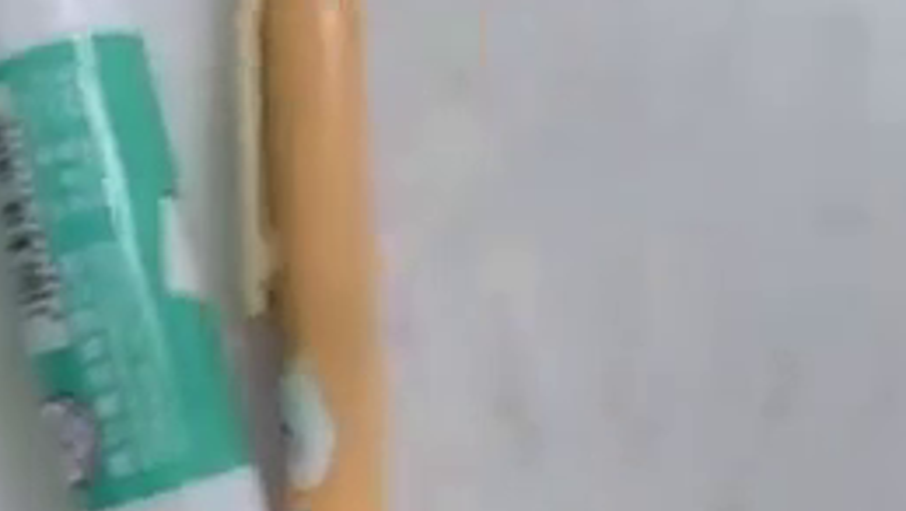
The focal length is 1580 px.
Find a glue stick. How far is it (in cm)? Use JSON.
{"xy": [103, 313], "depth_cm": 16.8}
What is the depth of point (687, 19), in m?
0.196
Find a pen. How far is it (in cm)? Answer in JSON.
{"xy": [330, 428], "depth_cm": 18.3}
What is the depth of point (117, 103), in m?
0.175
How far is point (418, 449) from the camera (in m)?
0.190
